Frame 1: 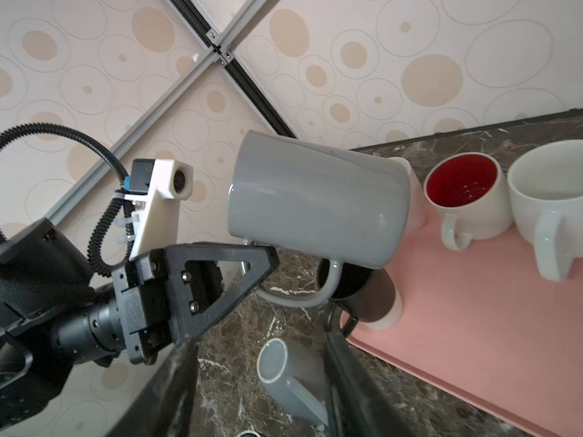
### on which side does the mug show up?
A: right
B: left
A

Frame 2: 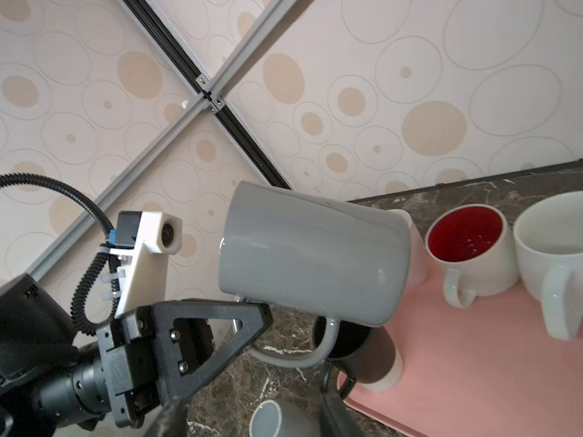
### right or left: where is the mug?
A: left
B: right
B

